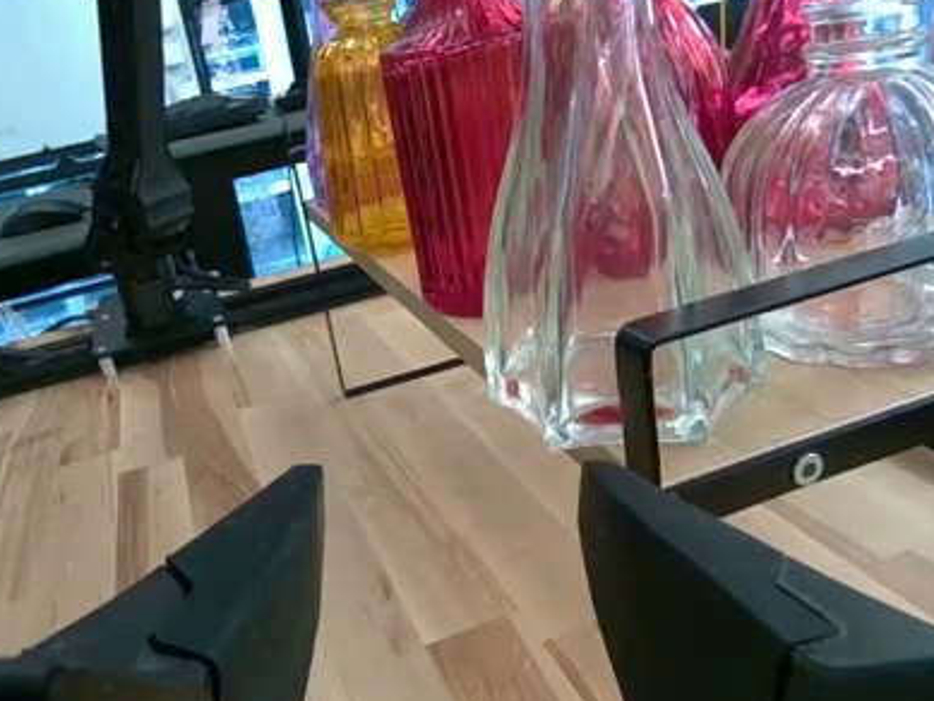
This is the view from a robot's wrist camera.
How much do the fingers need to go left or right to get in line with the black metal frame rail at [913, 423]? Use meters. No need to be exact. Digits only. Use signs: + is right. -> 0.10
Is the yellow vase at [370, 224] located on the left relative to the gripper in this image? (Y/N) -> Y
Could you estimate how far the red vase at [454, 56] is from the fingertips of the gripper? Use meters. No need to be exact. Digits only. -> 0.17
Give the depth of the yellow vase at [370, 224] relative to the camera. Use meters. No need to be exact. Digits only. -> 0.37
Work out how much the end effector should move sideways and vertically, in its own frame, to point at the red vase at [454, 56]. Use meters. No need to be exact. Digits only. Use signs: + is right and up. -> (0.01, 0.06)
